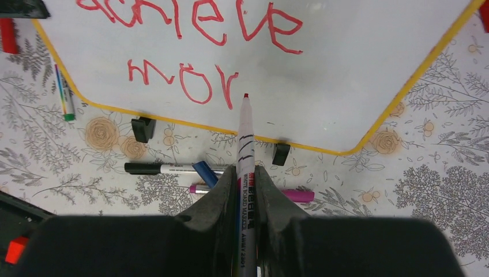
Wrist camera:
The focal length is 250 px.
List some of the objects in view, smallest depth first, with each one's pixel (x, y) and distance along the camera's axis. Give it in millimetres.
whiteboard with yellow edge: [323, 75]; 193 mm
blue marker: [204, 171]; 269 mm
green marker: [67, 104]; 279 mm

